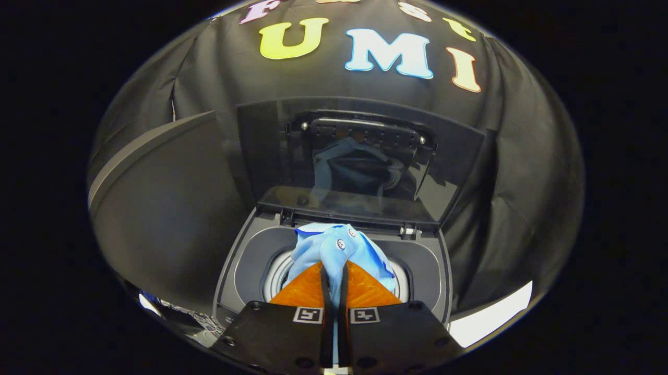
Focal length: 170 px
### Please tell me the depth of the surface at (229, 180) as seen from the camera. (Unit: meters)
0.30

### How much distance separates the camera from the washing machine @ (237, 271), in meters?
0.22

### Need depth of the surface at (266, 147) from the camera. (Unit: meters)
0.22

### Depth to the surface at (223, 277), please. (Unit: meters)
0.20

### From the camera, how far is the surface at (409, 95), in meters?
0.52

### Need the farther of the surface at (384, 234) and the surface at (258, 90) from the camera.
surface at (258, 90)

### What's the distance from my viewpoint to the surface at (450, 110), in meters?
0.52

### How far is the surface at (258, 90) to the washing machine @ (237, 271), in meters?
0.76

